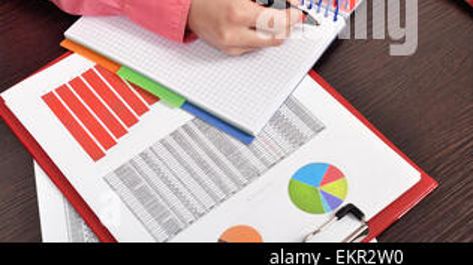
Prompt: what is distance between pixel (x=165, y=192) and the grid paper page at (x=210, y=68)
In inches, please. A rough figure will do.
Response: Somewhere around 5in.

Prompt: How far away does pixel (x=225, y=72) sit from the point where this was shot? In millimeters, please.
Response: Somewhere near 850mm.

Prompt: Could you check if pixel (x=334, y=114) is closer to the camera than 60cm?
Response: No

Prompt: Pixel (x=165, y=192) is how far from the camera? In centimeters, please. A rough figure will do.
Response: 79cm, roughly.

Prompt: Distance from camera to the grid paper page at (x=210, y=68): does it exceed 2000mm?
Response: No

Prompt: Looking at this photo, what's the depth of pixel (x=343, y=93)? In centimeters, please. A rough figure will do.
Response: Around 86cm.

